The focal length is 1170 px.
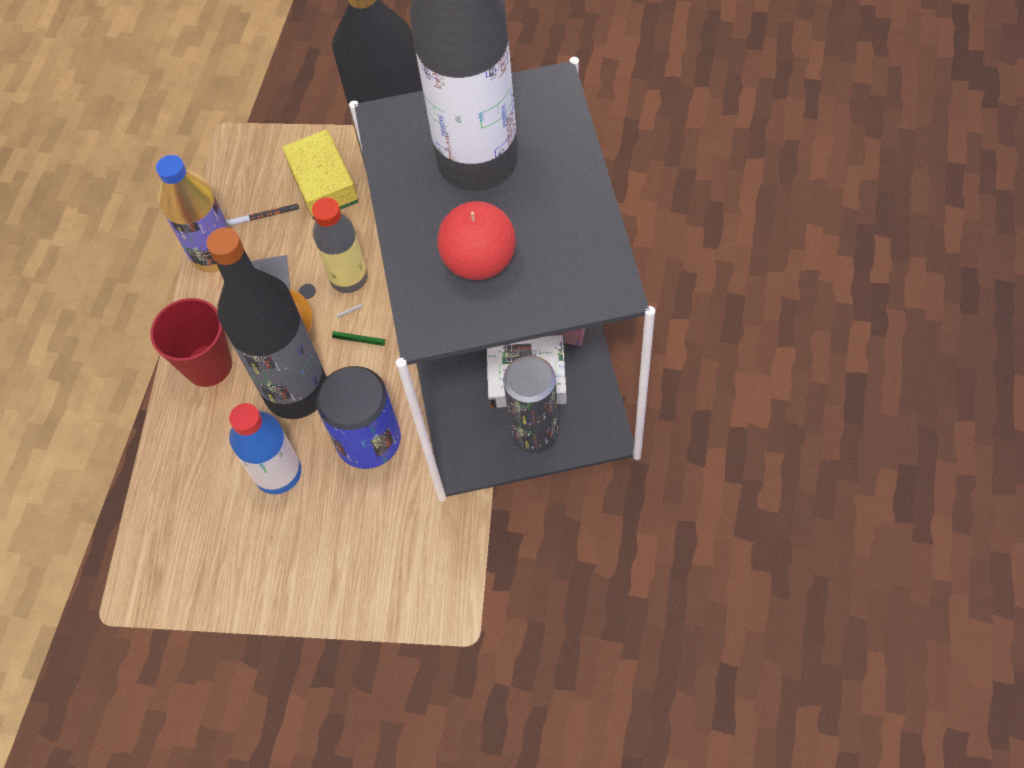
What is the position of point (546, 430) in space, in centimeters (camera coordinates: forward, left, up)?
(123.2, -3.6, -4.9)

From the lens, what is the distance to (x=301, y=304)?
1.332m

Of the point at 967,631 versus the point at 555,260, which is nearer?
the point at 555,260

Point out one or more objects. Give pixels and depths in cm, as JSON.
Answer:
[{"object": "can", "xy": [531, 403], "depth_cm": 116.6}, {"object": "sponge", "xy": [320, 170], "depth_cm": 143.2}]

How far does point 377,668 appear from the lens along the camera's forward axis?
3.902 ft

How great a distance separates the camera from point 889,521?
1.228 metres

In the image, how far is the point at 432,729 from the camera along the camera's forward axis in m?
1.158

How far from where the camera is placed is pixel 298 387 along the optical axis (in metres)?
1.267

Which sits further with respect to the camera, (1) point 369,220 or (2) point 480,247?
(1) point 369,220

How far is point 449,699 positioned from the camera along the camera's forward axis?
1.171m

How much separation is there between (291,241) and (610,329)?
0.408 metres

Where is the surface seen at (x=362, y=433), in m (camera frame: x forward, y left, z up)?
(1.208, 0.154, -0.051)

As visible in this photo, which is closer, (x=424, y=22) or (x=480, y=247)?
(x=424, y=22)

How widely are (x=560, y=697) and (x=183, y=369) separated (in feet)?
1.780

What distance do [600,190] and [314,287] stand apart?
0.467m

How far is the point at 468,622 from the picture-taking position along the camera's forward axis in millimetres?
1205

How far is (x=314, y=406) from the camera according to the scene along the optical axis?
131.8cm

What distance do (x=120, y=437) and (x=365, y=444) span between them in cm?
107.5
